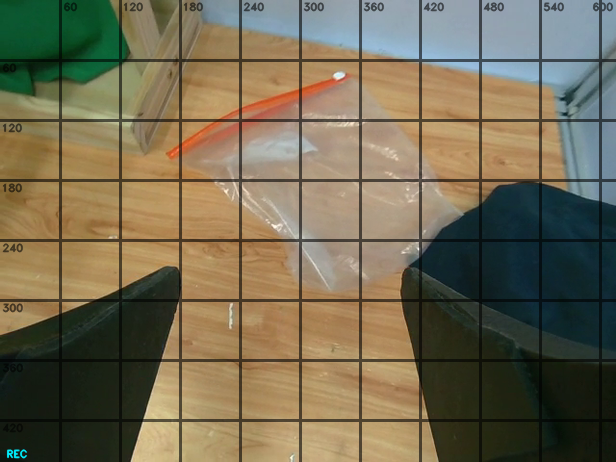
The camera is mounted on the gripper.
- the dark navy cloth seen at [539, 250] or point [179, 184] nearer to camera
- The dark navy cloth seen at [539, 250].
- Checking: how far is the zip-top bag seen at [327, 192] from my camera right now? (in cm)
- 44.5 cm.
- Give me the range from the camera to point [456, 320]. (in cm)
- 9.7 cm.
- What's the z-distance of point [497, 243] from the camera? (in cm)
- 36.8 cm.
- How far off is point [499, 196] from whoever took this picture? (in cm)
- 41.3 cm.
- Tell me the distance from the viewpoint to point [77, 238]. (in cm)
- 39.9 cm.
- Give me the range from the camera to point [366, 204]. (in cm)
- 44.3 cm.
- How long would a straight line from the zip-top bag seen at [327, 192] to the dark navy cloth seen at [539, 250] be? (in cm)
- 22.8 cm.
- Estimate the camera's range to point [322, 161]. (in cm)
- 46.3 cm.
